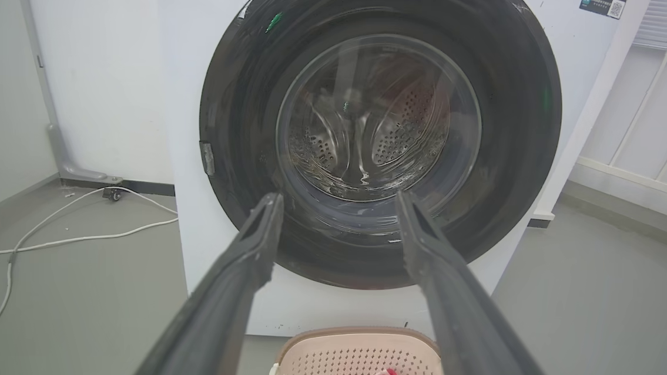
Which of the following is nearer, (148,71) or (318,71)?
(318,71)

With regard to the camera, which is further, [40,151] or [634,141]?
[634,141]

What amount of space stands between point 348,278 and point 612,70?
1.221m

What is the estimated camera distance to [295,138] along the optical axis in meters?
0.453

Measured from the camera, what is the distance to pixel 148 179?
1101 millimetres

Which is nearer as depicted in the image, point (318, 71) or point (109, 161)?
point (318, 71)

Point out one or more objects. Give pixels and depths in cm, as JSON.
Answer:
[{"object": "door", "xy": [517, 127], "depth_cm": 38.0}]

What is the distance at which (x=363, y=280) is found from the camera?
490 mm

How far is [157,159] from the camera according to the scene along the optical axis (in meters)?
1.066

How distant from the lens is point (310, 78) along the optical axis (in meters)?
0.400

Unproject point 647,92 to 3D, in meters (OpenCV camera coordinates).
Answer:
(1.584, -0.481, 1.310)

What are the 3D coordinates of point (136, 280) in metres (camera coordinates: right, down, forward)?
(-0.514, 0.245, 0.762)

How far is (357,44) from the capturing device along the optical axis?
0.369 meters

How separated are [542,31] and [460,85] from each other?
10.8cm

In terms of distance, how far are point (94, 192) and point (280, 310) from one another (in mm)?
948

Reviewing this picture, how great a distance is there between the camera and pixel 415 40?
0.358m

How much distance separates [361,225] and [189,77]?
34.3 cm

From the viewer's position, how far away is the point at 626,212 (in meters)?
1.428
